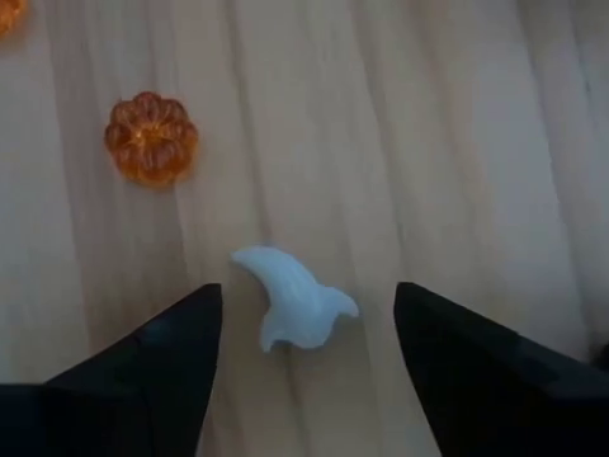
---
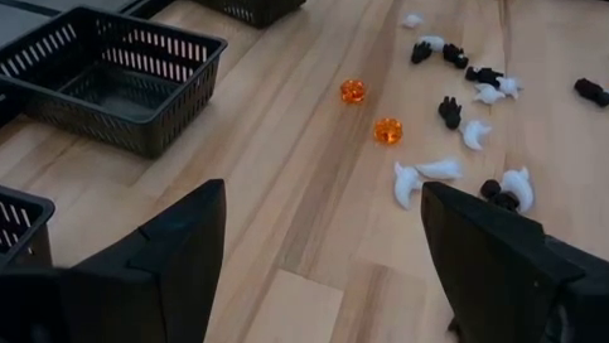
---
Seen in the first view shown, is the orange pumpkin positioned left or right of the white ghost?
left
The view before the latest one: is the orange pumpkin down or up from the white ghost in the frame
up
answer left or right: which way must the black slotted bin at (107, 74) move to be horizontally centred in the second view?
right
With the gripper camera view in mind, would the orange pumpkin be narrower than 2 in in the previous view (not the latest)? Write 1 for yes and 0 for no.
1
